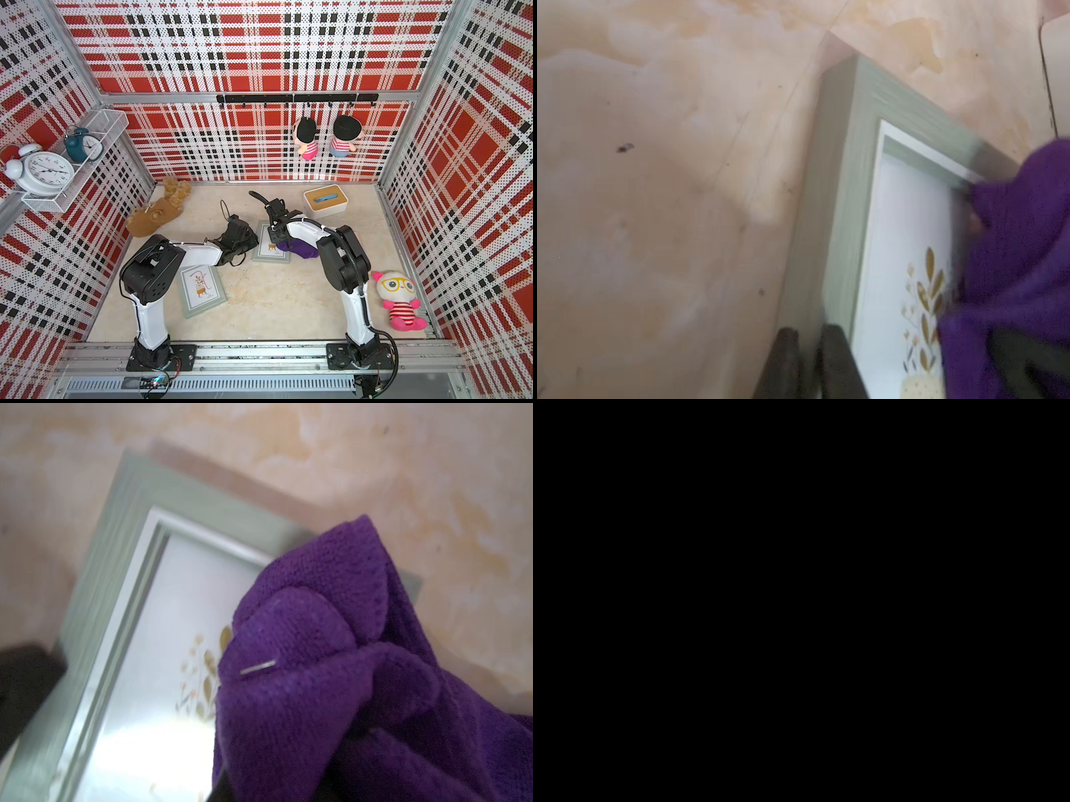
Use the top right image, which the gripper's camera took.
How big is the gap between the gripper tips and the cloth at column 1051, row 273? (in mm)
Something like 99 mm.

